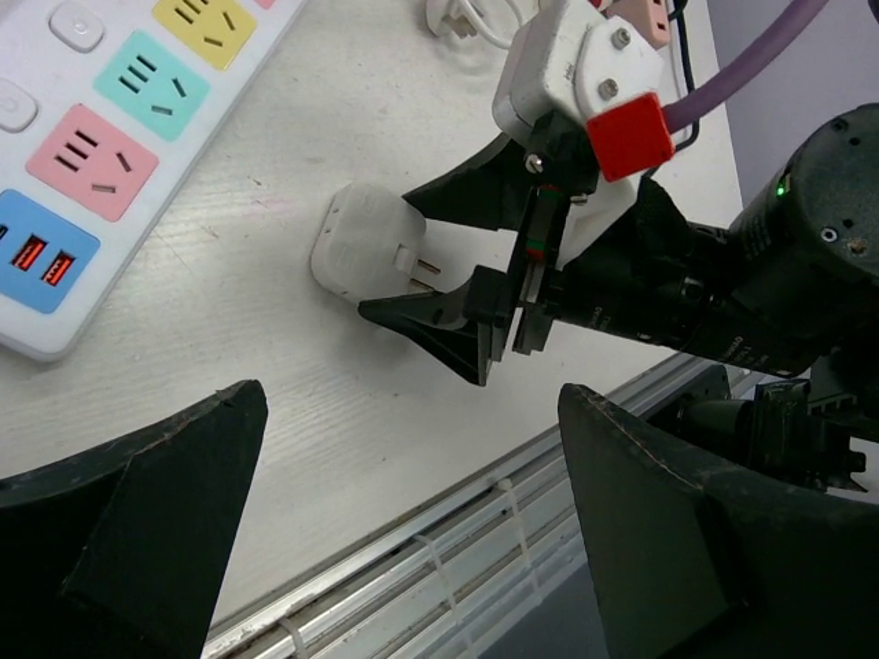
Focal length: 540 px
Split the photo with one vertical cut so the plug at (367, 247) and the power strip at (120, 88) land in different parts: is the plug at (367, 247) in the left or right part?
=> Right.
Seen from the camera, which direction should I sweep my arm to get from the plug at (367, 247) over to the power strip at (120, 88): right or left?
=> Left.
